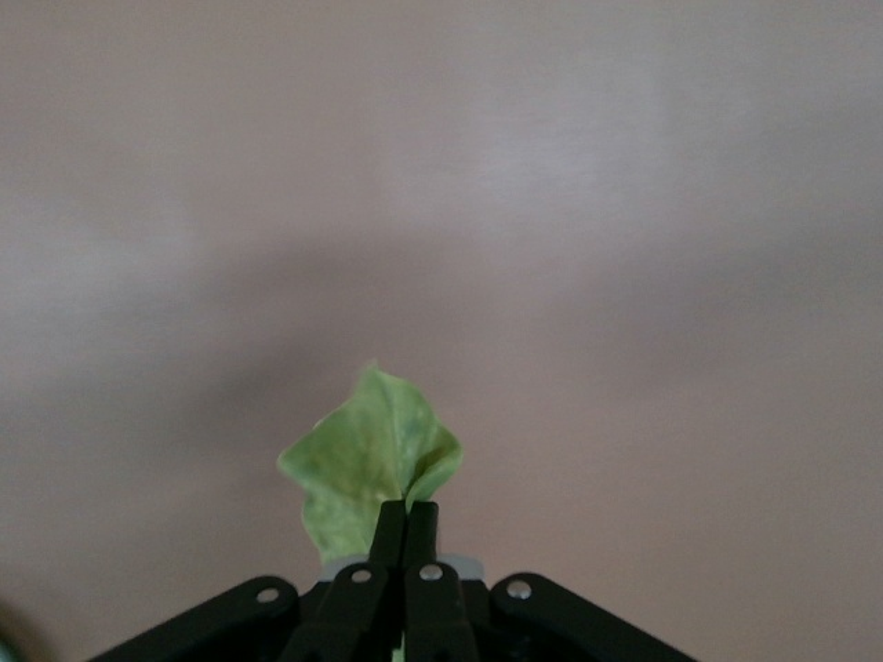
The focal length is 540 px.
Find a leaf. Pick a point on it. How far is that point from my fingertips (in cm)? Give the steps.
Where the fingertips would meet: pixel (409, 527), depth ≈ 16.4 cm
Leaf: pixel (381, 448), depth ≈ 16.6 cm
Forward = object depth − fingertip depth = 16.6 − 16.4 = 0.2 cm
Right of the fingertips ≈ -0.9 cm
Down from the fingertips ≈ -2.4 cm
Straight-line distance = √(forward² + right² + down²) = √(0.2² + (-0.9)² + (-2.4)²) = 2.6 cm
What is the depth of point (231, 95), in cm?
38.1
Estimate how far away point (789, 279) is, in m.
0.423
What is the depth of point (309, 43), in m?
0.375
